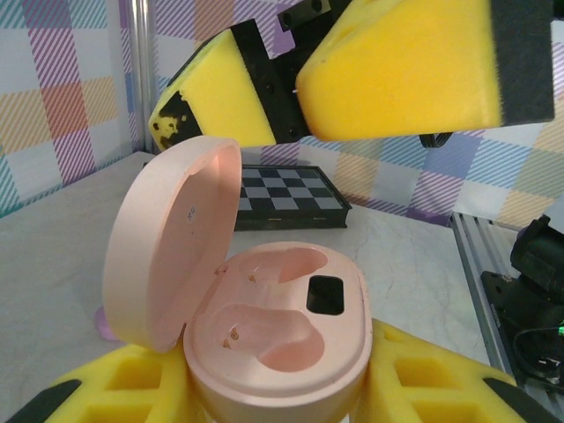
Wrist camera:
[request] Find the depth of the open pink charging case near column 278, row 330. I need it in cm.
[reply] Estimated at 6.9 cm.
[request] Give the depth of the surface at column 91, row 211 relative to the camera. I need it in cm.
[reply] Approximately 56.9 cm.
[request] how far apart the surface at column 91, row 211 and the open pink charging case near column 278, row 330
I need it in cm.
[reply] I get 58.8 cm.
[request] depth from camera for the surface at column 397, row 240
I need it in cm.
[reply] Close to 61.2 cm.
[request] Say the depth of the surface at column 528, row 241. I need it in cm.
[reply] About 40.4 cm from the camera.
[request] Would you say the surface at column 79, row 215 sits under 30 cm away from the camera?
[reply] no
